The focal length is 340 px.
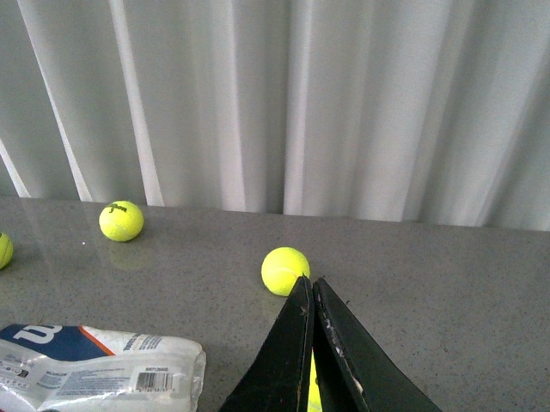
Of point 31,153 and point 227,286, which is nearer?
point 227,286

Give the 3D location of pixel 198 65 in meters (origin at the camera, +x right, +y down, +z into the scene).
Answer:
(-0.127, -0.238, 0.560)

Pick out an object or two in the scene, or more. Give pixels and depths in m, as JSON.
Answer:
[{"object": "tennis can", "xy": [95, 365], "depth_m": 0.316}, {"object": "yellow ball", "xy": [285, 270], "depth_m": 0.454}]

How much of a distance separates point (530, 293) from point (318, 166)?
385 mm

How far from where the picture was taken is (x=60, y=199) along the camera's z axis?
0.718 meters

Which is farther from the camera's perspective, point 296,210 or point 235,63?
point 296,210

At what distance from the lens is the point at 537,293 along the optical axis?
1.661 ft

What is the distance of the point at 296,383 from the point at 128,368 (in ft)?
1.004

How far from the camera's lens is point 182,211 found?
686 mm

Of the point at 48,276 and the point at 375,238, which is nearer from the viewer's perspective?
the point at 48,276

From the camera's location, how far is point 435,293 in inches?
19.60

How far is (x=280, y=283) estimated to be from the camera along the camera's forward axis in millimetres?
459

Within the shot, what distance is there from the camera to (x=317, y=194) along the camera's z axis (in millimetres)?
666

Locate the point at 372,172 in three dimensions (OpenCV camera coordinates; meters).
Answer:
(0.181, -0.071, 0.637)

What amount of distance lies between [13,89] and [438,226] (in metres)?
0.822

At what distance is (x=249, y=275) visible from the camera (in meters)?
0.525

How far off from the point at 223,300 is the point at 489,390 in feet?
1.088

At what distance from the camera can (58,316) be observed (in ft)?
1.468
